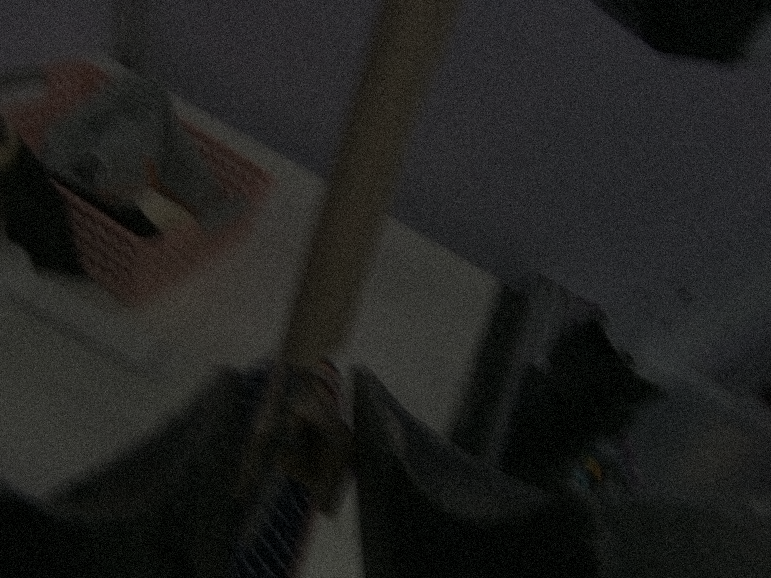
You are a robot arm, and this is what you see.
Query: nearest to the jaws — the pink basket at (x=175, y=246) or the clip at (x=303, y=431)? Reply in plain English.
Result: The clip sits closer.
